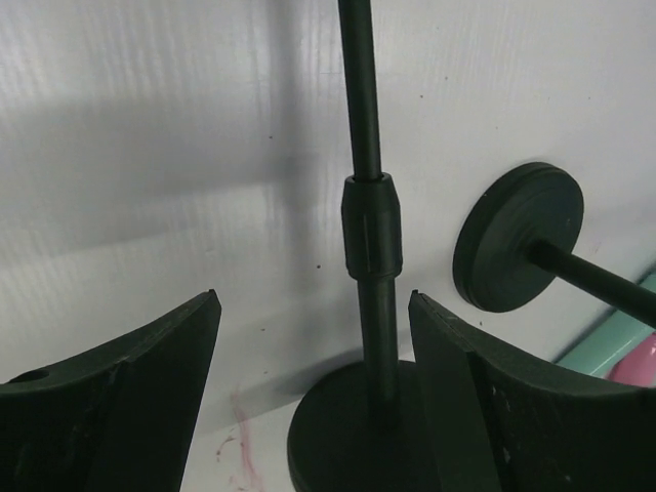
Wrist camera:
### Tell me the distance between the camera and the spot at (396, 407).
about 20.4 centimeters

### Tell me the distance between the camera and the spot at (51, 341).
about 17.0 centimeters

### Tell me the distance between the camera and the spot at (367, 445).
about 19.6 centimeters

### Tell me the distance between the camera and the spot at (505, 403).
about 6.9 centimeters

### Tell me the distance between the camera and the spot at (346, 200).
about 15.9 centimeters

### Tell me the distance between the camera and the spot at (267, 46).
about 15.9 centimeters

